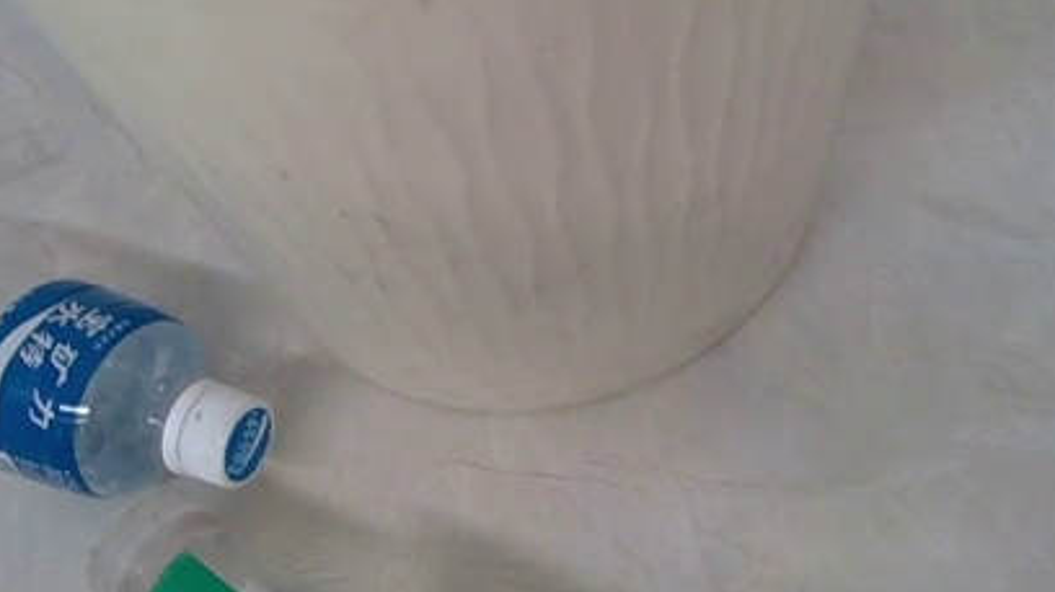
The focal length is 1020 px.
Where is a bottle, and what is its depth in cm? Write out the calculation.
Location: (78, 386)
Opposite edges: (2, 465), (89, 283)
Apparent size = √((89 − 2)² + (465 − 283)²) = 202 px
Physical size ≈ 6.3 cm
Depth = focal length × physical size / apparent size = 1020 × 6.3 / 202 = 31.8 cm
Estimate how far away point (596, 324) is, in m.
0.291
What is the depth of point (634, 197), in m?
0.241
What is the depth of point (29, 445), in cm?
31.1
